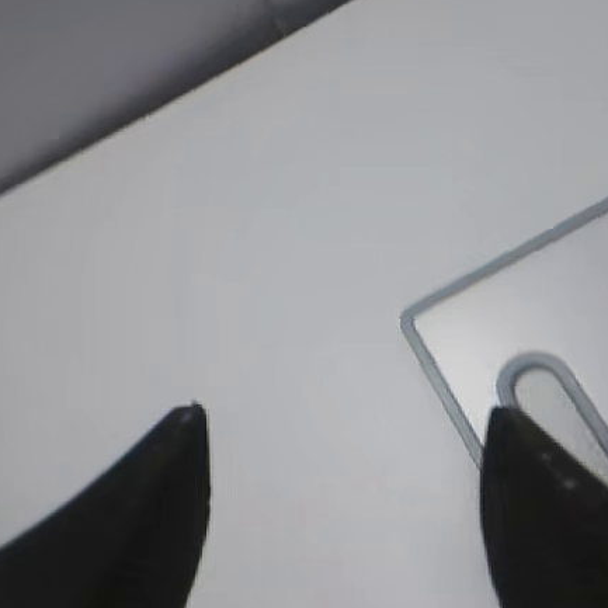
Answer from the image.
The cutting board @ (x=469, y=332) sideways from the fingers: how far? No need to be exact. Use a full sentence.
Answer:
The left/right gap between the gripper fingers and the cutting board @ (x=469, y=332) measures 75 mm right.
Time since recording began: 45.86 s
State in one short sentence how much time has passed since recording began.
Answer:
45.86 seconds have passed since recording began.
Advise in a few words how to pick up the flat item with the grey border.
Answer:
grip it by its edge
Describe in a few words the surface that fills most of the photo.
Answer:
a smooth, plain white surface
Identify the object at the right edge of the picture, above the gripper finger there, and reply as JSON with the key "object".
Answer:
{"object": "flat white panel with a grey border and a rounded grey outline inside it"}
